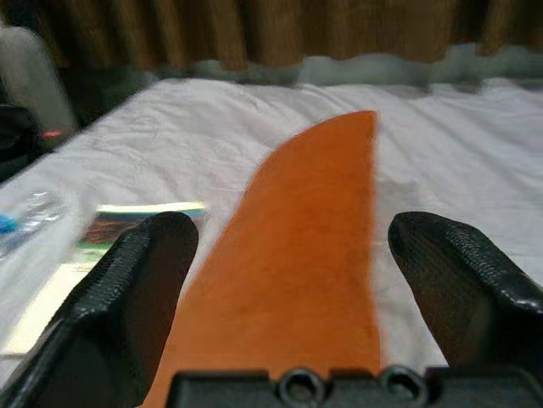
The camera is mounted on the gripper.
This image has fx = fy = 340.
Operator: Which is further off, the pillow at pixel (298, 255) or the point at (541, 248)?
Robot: the point at (541, 248)
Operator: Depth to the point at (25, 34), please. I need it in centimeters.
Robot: 82.6 centimeters
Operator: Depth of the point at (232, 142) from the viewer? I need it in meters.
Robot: 0.766 meters
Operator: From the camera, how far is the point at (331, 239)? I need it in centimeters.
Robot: 28.2 centimeters
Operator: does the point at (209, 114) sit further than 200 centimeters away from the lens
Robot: no
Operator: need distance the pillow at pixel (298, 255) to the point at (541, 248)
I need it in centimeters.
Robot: 34.7 centimeters
